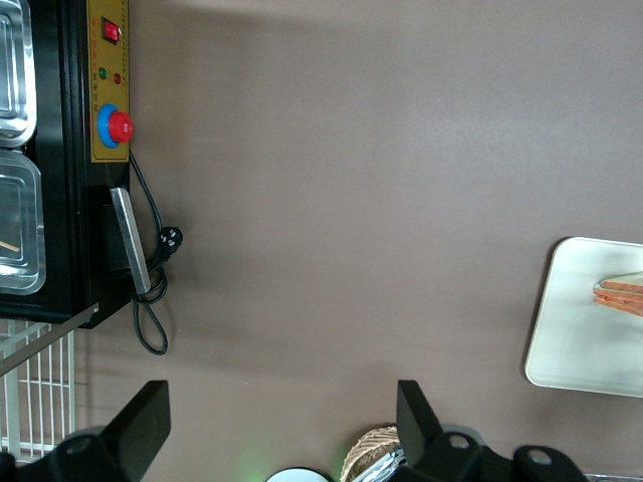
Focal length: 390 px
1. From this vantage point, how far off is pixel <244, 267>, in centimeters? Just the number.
62.6
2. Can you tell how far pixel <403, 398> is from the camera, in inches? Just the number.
4.9
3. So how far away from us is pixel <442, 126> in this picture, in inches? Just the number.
22.5
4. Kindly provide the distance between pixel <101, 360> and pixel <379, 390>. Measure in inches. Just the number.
18.9
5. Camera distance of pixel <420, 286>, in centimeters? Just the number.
62.5
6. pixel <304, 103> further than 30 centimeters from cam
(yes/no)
yes
